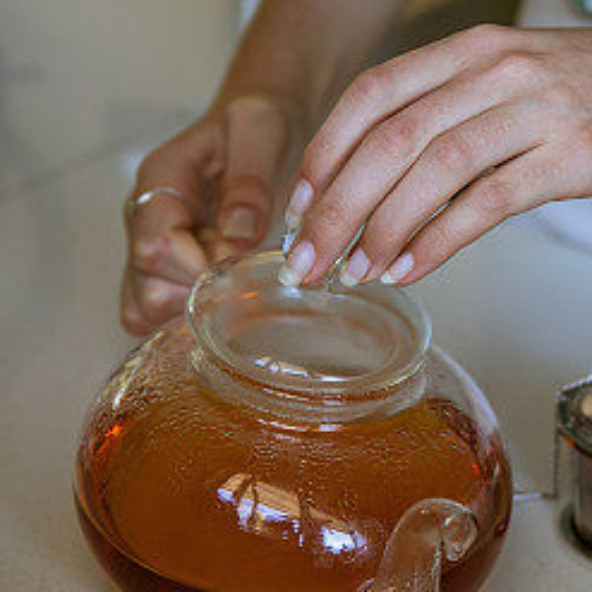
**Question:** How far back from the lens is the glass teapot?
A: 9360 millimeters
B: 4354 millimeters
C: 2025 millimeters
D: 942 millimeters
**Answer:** D: 942 millimeters

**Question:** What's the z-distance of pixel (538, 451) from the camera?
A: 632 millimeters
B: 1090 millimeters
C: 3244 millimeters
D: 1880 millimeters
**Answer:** B: 1090 millimeters

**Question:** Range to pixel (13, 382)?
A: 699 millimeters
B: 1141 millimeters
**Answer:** B: 1141 millimeters

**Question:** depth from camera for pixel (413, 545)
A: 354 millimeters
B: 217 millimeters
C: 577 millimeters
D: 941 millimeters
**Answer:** D: 941 millimeters

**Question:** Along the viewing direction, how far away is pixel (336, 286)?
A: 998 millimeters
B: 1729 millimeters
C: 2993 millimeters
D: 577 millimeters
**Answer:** A: 998 millimeters

